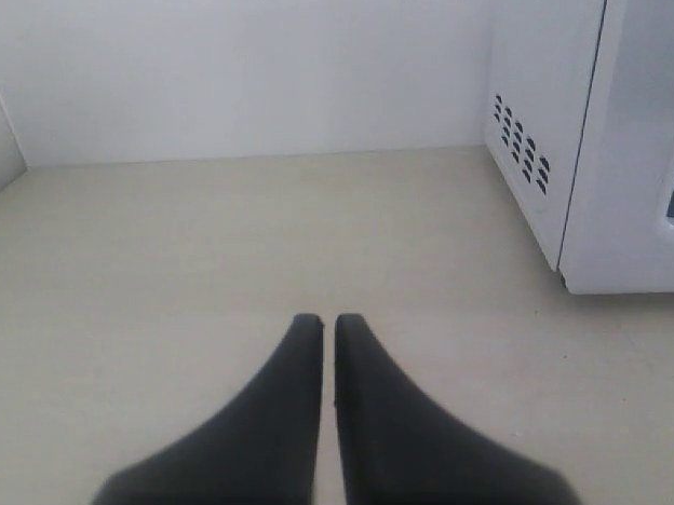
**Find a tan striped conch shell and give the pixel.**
This image doesn't seem to have a tan striped conch shell in it.

**How far would I have to move to get from the white wall at (250, 70) to pixel (499, 150) in a straight line (inches)? Answer in a sentence.**
The segment joining the white wall at (250, 70) and pixel (499, 150) has a length of 11.5 inches.

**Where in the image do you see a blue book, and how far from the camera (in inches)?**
I can't see the blue book here.

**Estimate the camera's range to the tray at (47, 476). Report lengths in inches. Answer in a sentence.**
This photo doesn't show any tray.

